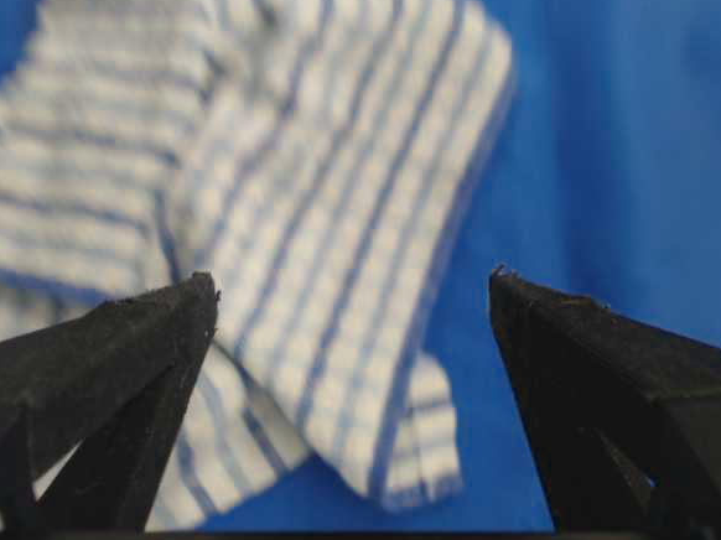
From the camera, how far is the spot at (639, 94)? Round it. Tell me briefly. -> 31 cm from the camera.
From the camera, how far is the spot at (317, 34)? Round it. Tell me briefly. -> 29 cm from the camera.
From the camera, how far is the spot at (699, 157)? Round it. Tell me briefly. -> 30 cm from the camera.
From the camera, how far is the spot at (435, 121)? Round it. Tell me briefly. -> 30 cm from the camera.
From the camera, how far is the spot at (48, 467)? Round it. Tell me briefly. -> 10 cm from the camera.
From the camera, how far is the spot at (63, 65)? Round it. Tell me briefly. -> 28 cm from the camera.
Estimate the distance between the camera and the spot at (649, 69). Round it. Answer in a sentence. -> Its depth is about 31 cm.
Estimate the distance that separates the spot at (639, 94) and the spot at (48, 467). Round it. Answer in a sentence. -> The distance is about 28 cm.
